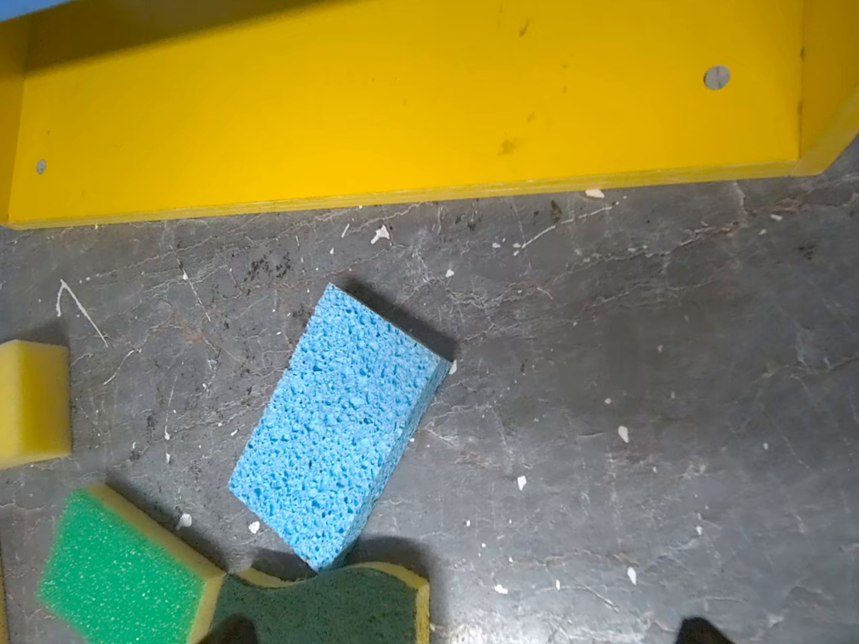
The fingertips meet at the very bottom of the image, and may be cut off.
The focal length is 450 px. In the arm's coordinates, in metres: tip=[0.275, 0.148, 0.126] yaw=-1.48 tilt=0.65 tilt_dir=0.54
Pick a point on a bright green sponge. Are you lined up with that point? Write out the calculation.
Bright green sponge: pixel (130, 584)
Spot straight below the gripper: (543, 526)
Offset right in the image ≈ -0.231 m
Offset up in the image ≈ -0.038 m
Image right, in the arm's axes = (cos(yaw), sin(yaw)) = (cos(-1.48), sin(-1.48)) = (0.091, -0.996)
Image up, in the arm's axes = (-sin(yaw), cos(yaw)) = (0.996, 0.091)
Move = offset right × image right + offset up × image up = -0.231 × (0.091, -0.996) + (-0.038) × (0.996, 0.091) = (-0.059, 0.227) m
Target = tip + move = (0.275, 0.148) + (-0.059, 0.227) = (0.216, 0.375) m
Distance to move = √((-0.059)² + 0.227²) = 0.235 m
Lined up (within 0.02 m)? 0.235 ≥ 0.02, so no
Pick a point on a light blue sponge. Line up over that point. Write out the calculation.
Light blue sponge: pixel (360, 381)
Spot straight below the gripper: (543, 526)
Offset right in the image ≈ -0.089 m
Offset up in the image ≈ 0.064 m
Image right, in the arm's axes = (cos(yaw), sin(yaw)) = (cos(-1.48), sin(-1.48)) = (0.091, -0.996)
Image up, in the arm's axes = (-sin(yaw), cos(yaw)) = (0.996, 0.091)
Move = offset right × image right + offset up × image up = -0.089 × (0.091, -0.996) + 0.064 × (0.996, 0.091) = (0.056, 0.094) m
Target = tip + move = (0.275, 0.148) + (0.056, 0.094) = (0.331, 0.242) m
Distance to move = √(0.056² + 0.094²) = 0.109 m
Lined up to begin with (within 0.02 m)? 0.109 ≥ 0.02, so no
